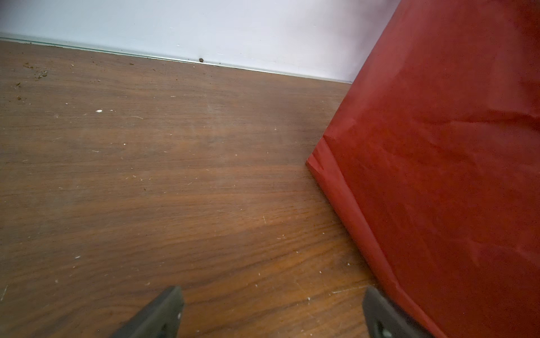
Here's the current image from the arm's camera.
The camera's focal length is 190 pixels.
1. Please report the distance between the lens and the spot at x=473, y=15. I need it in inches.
4.3 inches
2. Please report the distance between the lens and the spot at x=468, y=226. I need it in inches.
4.9 inches
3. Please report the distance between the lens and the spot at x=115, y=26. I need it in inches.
11.9 inches
